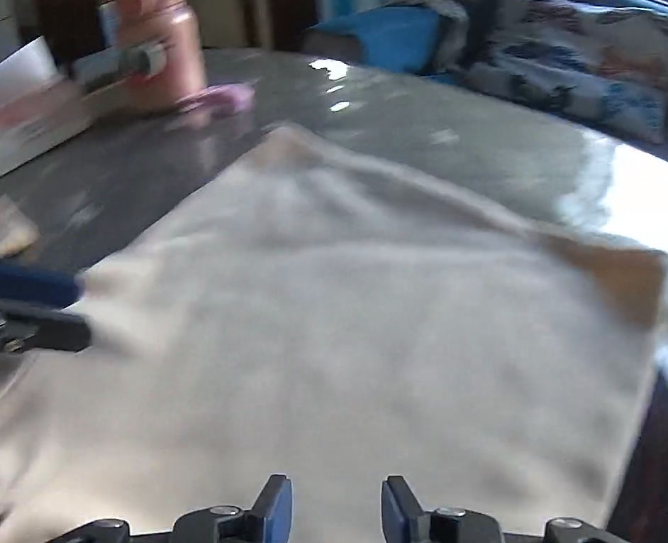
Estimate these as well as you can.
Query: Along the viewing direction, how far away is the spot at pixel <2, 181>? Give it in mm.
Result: 431 millimeters.
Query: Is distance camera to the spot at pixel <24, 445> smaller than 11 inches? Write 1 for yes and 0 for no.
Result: 1
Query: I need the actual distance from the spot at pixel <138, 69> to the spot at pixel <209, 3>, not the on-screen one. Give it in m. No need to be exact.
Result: 2.70 meters.
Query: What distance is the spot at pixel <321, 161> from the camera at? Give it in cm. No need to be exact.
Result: 36 centimeters.
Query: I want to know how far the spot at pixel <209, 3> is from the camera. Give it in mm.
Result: 2738 millimeters.
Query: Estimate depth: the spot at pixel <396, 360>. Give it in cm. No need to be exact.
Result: 23 centimeters.
